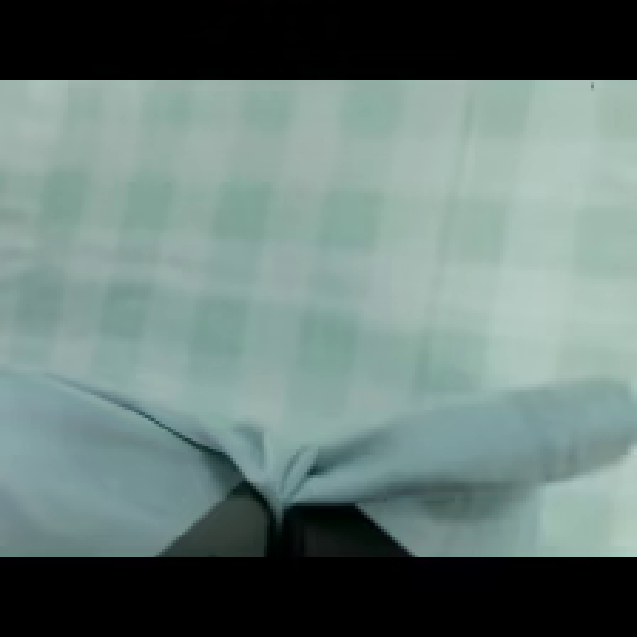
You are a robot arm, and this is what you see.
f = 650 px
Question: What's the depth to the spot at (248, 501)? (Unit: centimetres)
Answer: 16.1 cm.

